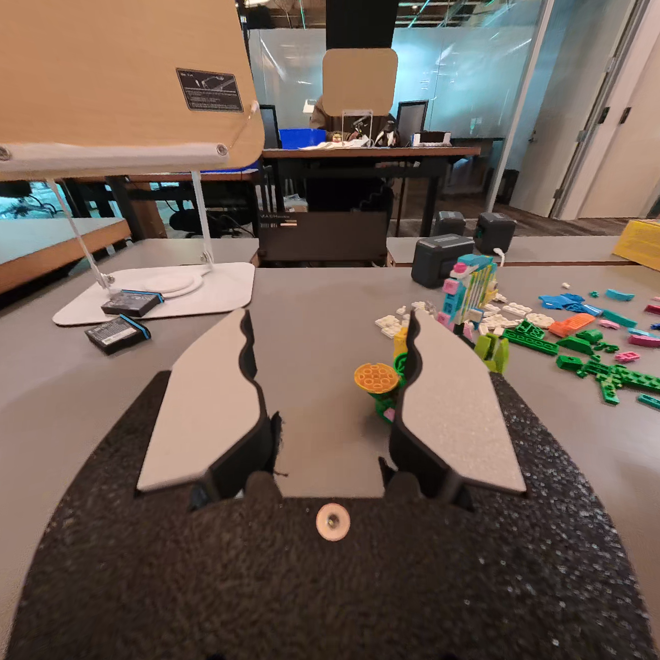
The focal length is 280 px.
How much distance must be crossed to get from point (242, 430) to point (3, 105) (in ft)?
1.236

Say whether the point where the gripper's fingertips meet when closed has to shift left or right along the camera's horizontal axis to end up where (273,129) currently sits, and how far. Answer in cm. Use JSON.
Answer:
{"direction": "left", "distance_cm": 45.0}

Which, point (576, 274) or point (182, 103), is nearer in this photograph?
point (182, 103)

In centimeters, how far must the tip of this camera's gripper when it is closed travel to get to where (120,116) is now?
33.3

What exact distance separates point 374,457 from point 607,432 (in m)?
0.169

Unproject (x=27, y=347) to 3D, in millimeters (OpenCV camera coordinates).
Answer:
(-309, 17, 283)

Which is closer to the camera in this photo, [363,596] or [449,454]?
[363,596]

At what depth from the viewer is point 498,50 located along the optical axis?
2.908 m

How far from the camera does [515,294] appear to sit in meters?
0.376

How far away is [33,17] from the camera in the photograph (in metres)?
0.240

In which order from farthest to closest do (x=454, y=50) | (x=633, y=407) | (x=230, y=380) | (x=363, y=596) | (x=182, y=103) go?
(x=454, y=50), (x=182, y=103), (x=633, y=407), (x=230, y=380), (x=363, y=596)

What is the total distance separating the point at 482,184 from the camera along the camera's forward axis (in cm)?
377.0

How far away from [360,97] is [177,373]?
167.8 cm

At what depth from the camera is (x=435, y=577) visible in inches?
1.70

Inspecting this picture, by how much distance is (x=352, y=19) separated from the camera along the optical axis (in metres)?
1.118

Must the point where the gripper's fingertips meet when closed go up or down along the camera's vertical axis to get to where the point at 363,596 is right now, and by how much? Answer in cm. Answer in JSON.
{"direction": "down", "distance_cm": 4.9}

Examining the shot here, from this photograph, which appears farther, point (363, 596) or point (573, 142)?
point (573, 142)

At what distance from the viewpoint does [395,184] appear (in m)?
3.544

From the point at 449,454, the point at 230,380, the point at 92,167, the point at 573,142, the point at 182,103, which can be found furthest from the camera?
the point at 573,142

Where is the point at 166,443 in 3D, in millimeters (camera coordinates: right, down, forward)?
(-39, 27, 66)

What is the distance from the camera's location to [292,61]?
2.890m

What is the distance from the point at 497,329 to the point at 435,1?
4307 millimetres

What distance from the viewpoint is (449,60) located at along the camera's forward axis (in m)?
2.940

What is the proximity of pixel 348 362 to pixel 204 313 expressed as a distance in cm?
18.9

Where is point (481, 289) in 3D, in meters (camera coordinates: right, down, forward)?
(0.116, -0.030, 0.211)

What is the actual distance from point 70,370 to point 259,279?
0.792 feet

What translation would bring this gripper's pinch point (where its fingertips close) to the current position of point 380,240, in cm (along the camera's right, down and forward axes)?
(9.8, -16.8, 40.4)
